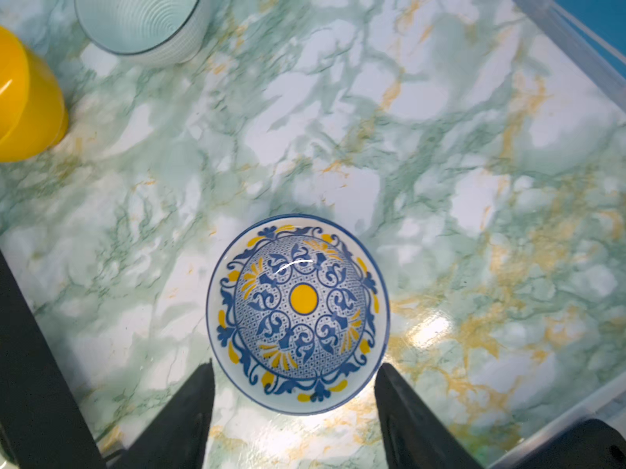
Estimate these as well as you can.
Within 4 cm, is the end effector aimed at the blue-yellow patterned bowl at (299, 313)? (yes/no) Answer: No
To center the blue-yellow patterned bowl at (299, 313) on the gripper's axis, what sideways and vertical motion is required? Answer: Move the gripper 0.01 m right and 0.07 m down.
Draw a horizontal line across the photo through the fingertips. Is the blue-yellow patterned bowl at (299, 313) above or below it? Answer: In the photo, the blue-yellow patterned bowl at (299, 313) is above the fingertips.
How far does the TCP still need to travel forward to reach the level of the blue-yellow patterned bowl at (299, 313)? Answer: Around 0.10 m forward.
